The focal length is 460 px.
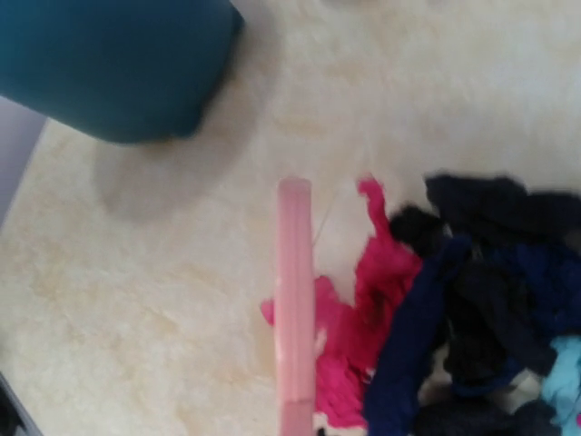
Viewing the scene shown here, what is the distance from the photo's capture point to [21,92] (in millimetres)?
342

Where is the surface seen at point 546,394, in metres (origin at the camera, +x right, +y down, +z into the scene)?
(0.125, 0.085, 0.197)

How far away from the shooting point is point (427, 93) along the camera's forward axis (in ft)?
1.03

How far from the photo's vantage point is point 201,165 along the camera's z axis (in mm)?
423

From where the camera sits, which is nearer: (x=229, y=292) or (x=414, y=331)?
(x=414, y=331)

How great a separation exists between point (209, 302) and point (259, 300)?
49 millimetres

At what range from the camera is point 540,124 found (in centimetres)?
26.0

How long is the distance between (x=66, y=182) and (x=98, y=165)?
0.07 metres

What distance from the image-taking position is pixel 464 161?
283 mm

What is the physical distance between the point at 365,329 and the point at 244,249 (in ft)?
0.42

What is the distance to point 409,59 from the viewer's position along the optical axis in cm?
32.9

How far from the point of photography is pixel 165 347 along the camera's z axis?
0.38 meters

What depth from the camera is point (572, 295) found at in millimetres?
205

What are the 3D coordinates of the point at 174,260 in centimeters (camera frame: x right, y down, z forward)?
(-9.8, 3.7, 40.3)

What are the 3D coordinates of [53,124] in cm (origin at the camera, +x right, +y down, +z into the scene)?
(-35.8, -14.3, 66.0)

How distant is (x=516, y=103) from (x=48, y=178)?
23.07 inches

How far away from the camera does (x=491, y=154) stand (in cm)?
27.3

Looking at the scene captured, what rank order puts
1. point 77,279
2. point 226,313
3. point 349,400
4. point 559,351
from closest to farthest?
point 559,351, point 349,400, point 226,313, point 77,279

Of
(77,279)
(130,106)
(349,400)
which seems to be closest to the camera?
(349,400)

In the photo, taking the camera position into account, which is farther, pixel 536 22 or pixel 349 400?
pixel 536 22

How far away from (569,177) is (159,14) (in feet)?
1.04

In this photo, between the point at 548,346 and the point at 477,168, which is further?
the point at 477,168

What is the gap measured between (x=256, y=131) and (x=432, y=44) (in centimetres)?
16.2
